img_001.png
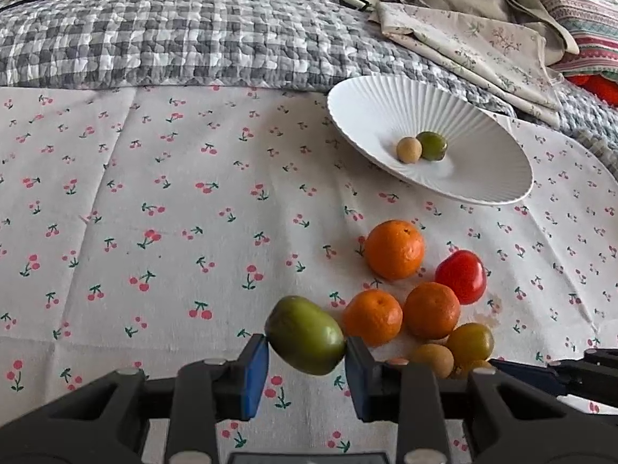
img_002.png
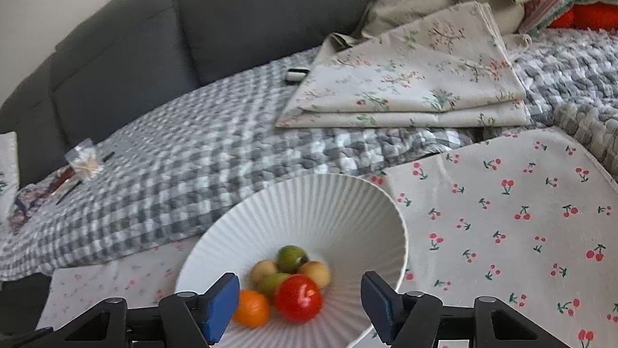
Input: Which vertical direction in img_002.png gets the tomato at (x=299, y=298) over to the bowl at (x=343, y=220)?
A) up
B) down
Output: A) up
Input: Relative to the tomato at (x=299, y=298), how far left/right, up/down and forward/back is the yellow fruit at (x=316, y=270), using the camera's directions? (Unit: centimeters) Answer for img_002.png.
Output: Right: 1.4 centimeters, up: 1.6 centimeters and forward: 2.8 centimeters.
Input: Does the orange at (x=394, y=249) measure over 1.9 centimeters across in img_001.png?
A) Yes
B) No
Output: A) Yes
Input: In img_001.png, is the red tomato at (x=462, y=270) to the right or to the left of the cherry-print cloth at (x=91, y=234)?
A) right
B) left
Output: A) right
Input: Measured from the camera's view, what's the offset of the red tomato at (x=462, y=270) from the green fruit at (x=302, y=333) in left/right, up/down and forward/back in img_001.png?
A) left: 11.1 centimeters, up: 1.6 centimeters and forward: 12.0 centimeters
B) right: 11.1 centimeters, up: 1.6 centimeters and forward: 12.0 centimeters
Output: B) right: 11.1 centimeters, up: 1.6 centimeters and forward: 12.0 centimeters
